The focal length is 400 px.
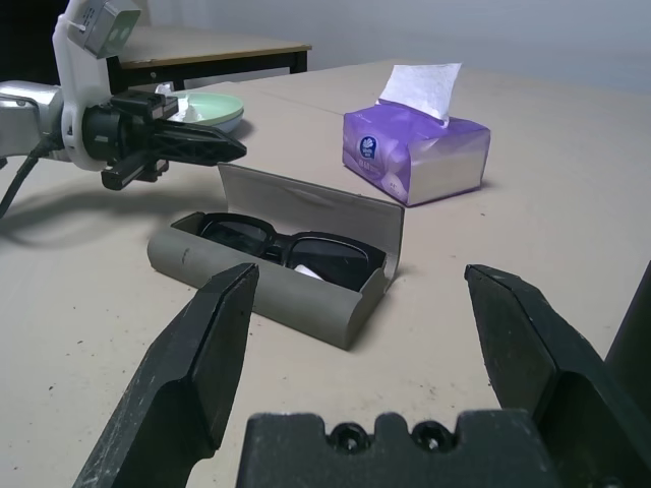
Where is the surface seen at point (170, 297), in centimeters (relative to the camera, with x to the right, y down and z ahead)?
(-9.2, 3.5, 25.0)

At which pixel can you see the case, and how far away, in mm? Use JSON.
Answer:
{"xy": [284, 290], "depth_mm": 226}

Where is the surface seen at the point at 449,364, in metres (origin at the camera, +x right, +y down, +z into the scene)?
(0.069, 0.065, 0.210)

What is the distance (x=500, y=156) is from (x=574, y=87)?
0.60 meters

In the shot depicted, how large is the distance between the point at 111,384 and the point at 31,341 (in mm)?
61

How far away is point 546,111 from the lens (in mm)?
702

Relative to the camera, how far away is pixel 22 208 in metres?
0.34

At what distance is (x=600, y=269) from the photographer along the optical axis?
0.29 m

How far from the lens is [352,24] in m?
1.60

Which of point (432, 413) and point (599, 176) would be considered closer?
point (432, 413)

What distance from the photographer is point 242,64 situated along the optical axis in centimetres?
132.0

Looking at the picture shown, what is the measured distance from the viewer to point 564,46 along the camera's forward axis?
106.3 centimetres

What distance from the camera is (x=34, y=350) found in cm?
20.9

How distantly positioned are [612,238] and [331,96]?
55.5cm

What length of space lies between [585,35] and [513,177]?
0.88 metres

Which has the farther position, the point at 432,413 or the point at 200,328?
the point at 432,413

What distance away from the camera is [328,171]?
436mm

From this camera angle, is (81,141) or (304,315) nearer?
(304,315)
